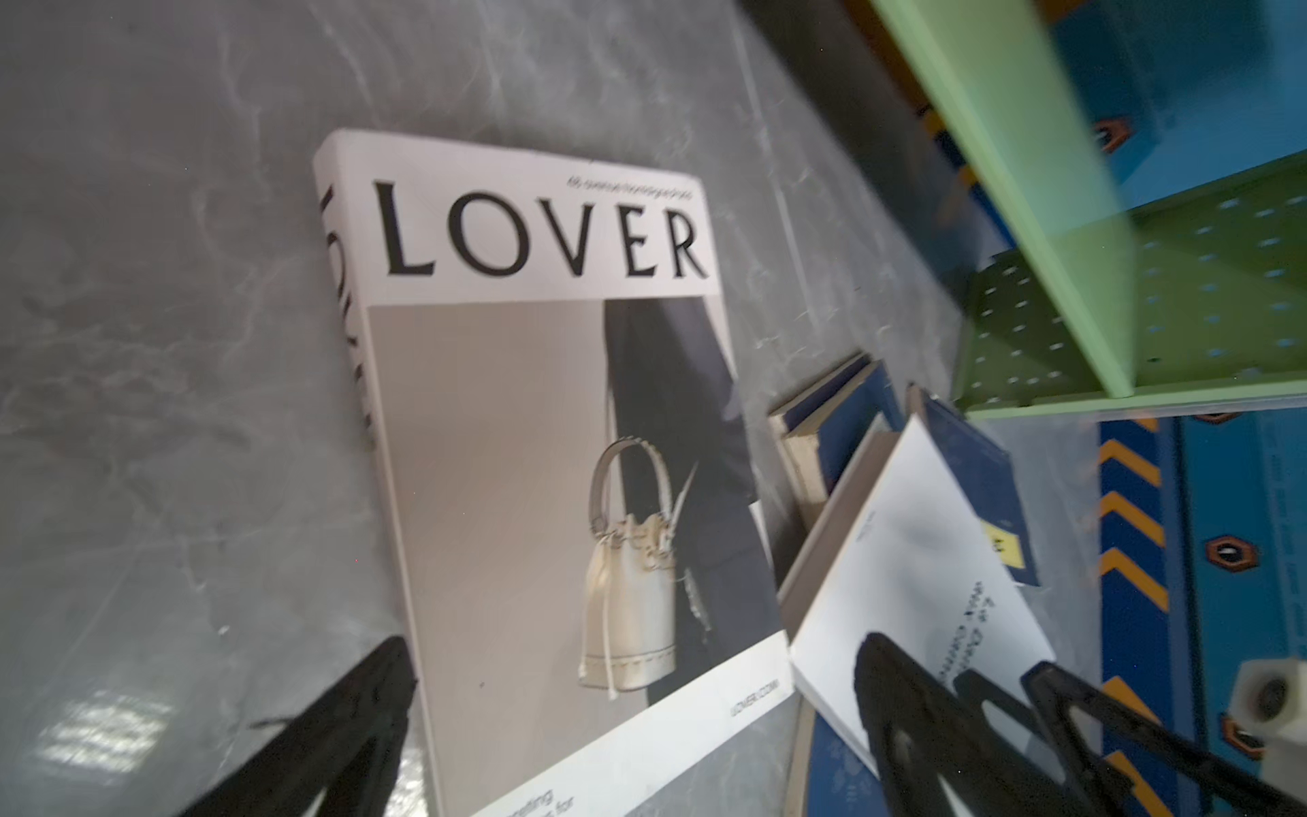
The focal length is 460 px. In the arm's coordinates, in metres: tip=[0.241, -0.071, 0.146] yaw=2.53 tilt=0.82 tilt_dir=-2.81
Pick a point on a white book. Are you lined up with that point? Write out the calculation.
White book: at (914, 580)
Where the gripper would land if lowered straight down: (496, 584)
Offset right in the picture ~ 0.264 m
Offset up in the picture ~ -0.023 m
Picture right, in the arm's axes = (cos(yaw), sin(yaw)) = (cos(2.53), sin(2.53)) = (-0.819, 0.574)
Picture up, in the arm's axes = (-sin(yaw), cos(yaw)) = (-0.574, -0.819)
Move = offset right * picture right + offset up * picture up = 0.264 * (-0.819, 0.574) + (-0.023) * (-0.574, -0.819) = (-0.203, 0.170) m
New position = tip + move = (0.241, -0.071) + (-0.203, 0.170) = (0.038, 0.099) m
Distance to move = sqrt((-0.203)**2 + 0.170**2) = 0.265 m
Lined up (within 0.02 m)? 0.265 >= 0.02, so no
